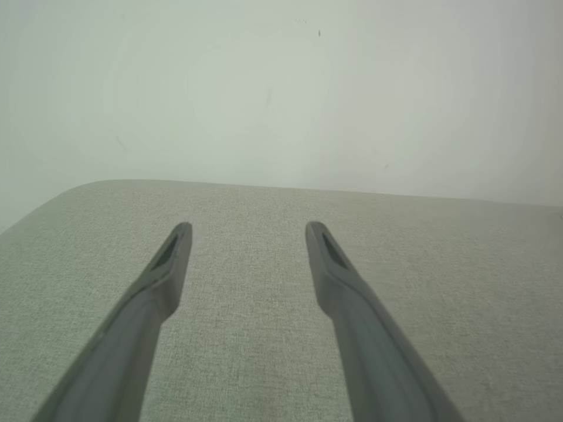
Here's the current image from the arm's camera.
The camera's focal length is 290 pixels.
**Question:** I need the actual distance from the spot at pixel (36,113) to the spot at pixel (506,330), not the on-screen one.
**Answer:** Straight-line distance, the spot at pixel (36,113) to the spot at pixel (506,330): 33.5 inches.

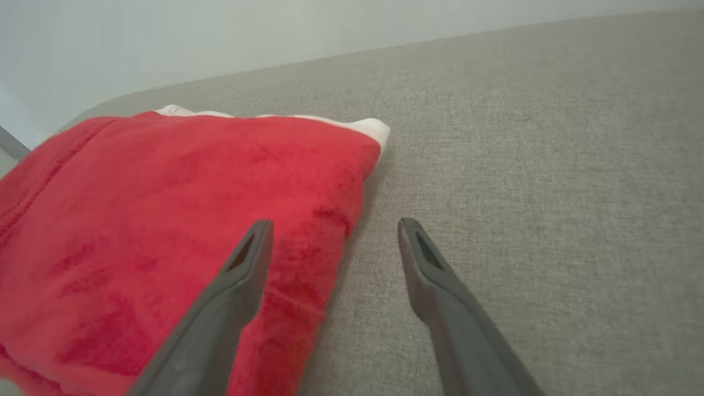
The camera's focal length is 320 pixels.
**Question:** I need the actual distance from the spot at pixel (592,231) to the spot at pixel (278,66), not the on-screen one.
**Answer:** Straight-line distance, the spot at pixel (592,231) to the spot at pixel (278,66): 12.5 inches.

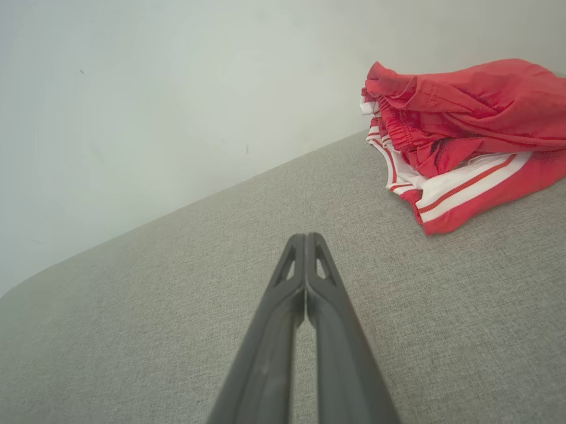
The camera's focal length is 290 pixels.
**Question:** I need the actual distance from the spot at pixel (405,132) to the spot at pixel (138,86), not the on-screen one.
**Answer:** Straight-line distance, the spot at pixel (405,132) to the spot at pixel (138,86): 20.2 inches.

